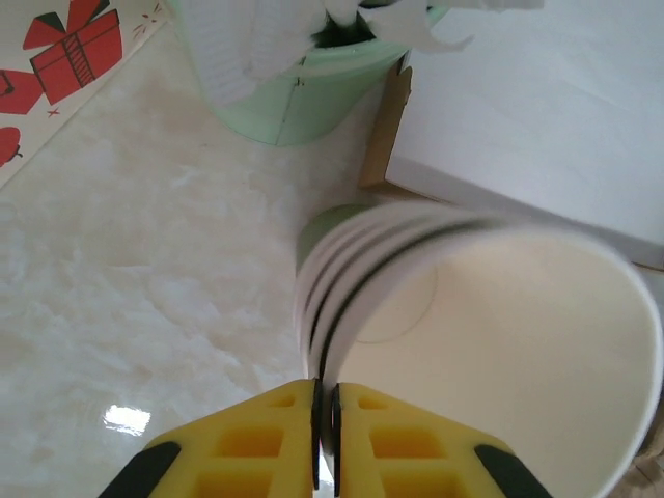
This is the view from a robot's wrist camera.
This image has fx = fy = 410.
Give the 3D distance separating the surface at column 624, row 178 and the surface at column 282, row 93.
A) 23cm B) 35cm
Answer: A) 23cm
Give the 3D distance separating the surface at column 338, row 165 and the surface at column 548, row 305.
A) 17cm B) 8cm C) 5cm D) 11cm
Answer: A) 17cm
Give the 3D distance separating the surface at column 160, row 291 and the surface at column 17, row 251.
A) 5cm B) 14cm C) 8cm
Answer: C) 8cm
So how far away from us is the surface at column 548, row 305 in this picture?
A) 13cm B) 4cm C) 7cm
Answer: A) 13cm
Is the distance from the camera to the surface at column 338, row 165 smaller than the distance from the camera to the surface at column 409, row 301?
A) No B) Yes
Answer: A) No
Camera distance of the surface at column 282, row 93?
A) 8cm B) 14cm
Answer: B) 14cm
